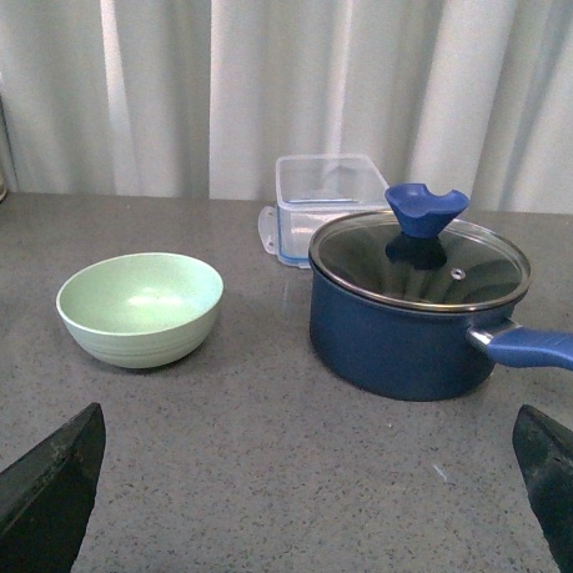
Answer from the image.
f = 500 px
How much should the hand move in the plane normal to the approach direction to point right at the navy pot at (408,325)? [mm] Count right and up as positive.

94, -113

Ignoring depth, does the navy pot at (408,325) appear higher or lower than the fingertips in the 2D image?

higher

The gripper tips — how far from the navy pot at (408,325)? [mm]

260

